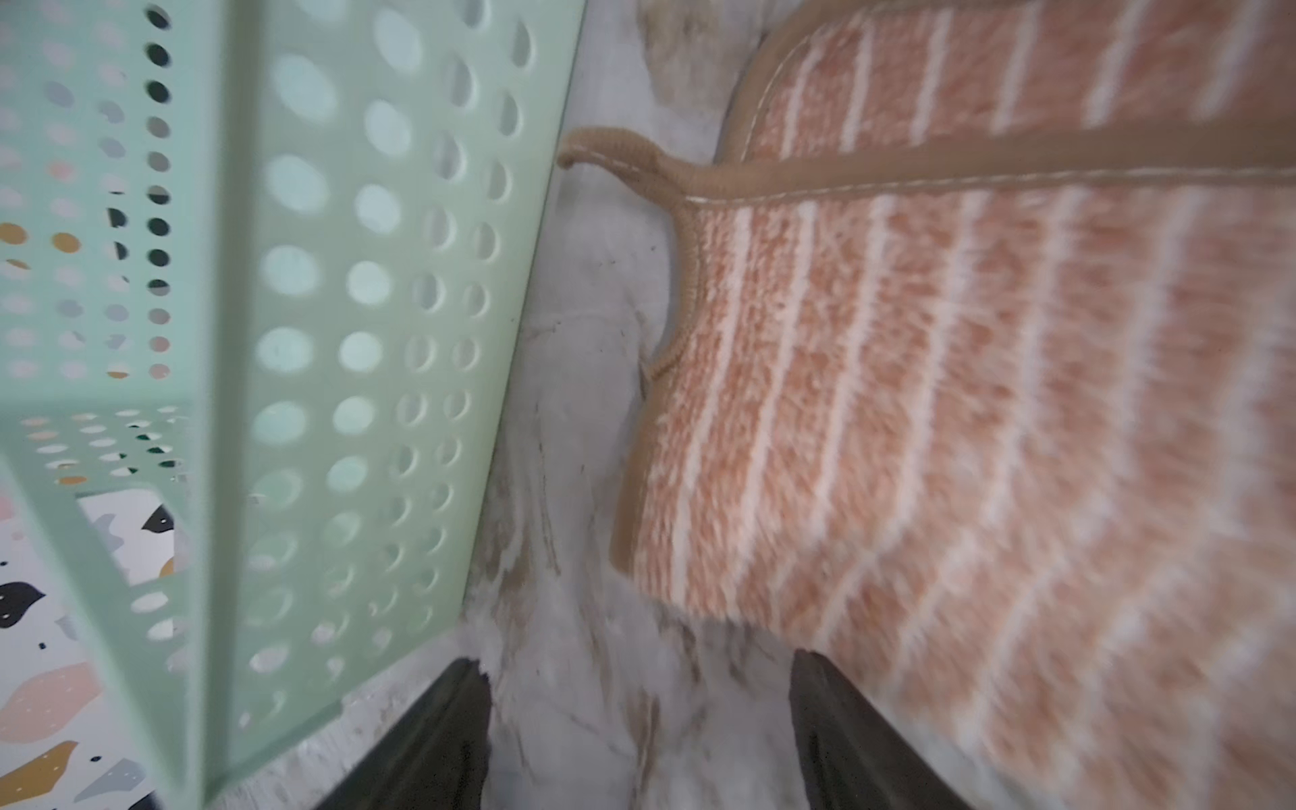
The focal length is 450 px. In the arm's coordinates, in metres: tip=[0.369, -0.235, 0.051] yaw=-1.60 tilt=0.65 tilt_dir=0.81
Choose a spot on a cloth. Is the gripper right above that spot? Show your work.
Cloth: at (982, 420)
Going straight down, the gripper lands at: (698, 608)
Gap right in the image ≈ 0.061 m
Gap up in the image ≈ 0.049 m
Image right, in the arm's axes = (cos(yaw), sin(yaw)) = (cos(-1.60), sin(-1.60)) = (-0.029, -1.000)
Image up, in the arm's axes = (-sin(yaw), cos(yaw)) = (1.000, -0.029)
Move = gap right · image right + gap up · image up = 0.061 · (-0.029, -1.000) + 0.049 · (1.000, -0.029) = (0.047, -0.062) m
Target = tip + move = (0.369, -0.235) + (0.047, -0.062) = (0.416, -0.297) m
Distance to move = √(0.047² + (-0.062)²) = 0.078 m
Lined up (within 0.02 m)? 0.078 ≥ 0.02, so no
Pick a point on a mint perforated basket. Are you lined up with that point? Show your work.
Mint perforated basket: at (352, 350)
Going straight down, the gripper lands at: (698, 608)
Gap right in the image ≈ -0.053 m
Gap up in the image ≈ 0.062 m
Image right, in the arm's axes = (cos(yaw), sin(yaw)) = (cos(-1.60), sin(-1.60)) = (-0.029, -1.000)
Image up, in the arm's axes = (-sin(yaw), cos(yaw)) = (1.000, -0.029)
Move = gap right · image right + gap up · image up = -0.053 · (-0.029, -1.000) + 0.062 · (1.000, -0.029) = (0.064, 0.051) m
Target = tip + move = (0.369, -0.235) + (0.064, 0.051) = (0.433, -0.184) m
Distance to move = √(0.064² + 0.051²) = 0.082 m
Lined up (within 0.02 m)? 0.082 ≥ 0.02, so no
